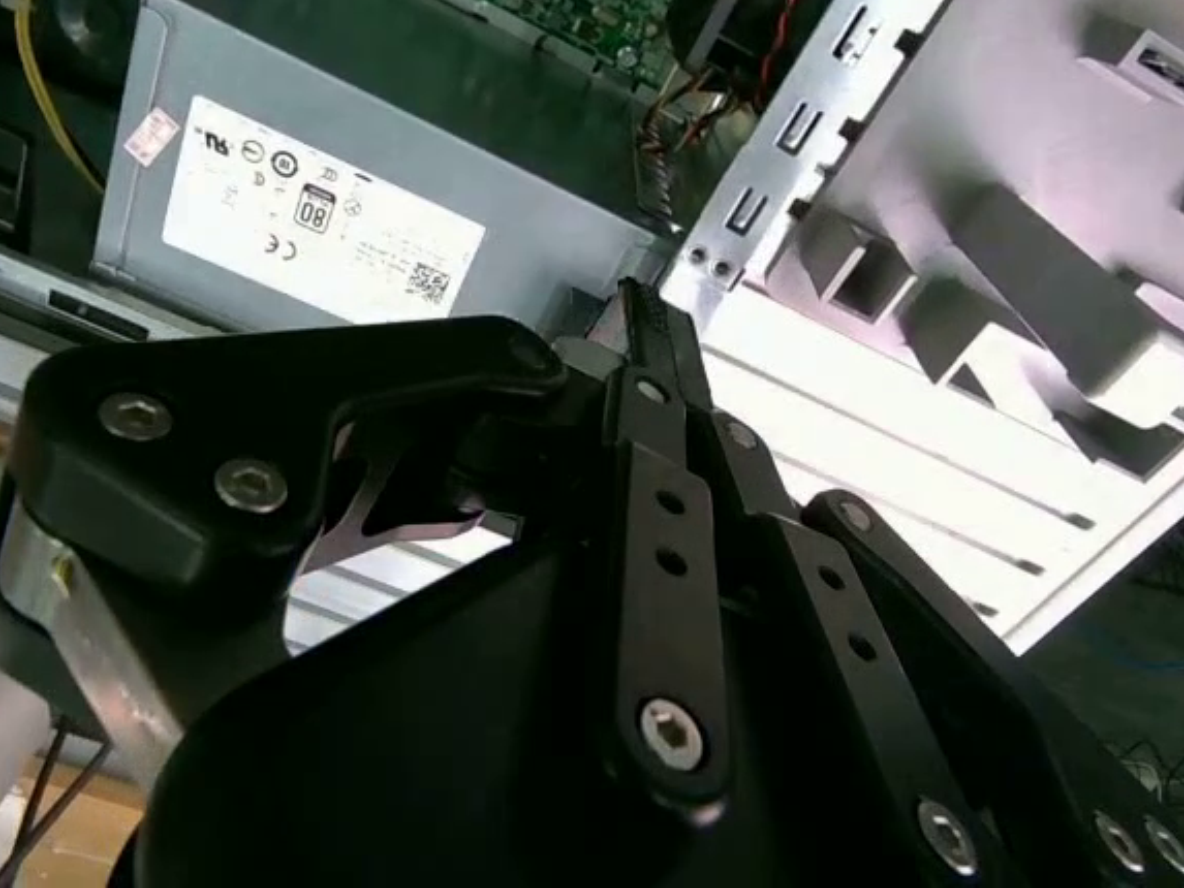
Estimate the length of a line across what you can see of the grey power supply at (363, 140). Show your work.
True size ≈ 15.1 cm
Edge pixels: (117, 139), (631, 142)
Size in pixels = sqrt((631 - 117)^2 + (142 - 139)^2) = 514 px
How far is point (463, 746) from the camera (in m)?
0.065
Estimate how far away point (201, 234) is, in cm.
21.7
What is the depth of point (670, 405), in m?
0.123
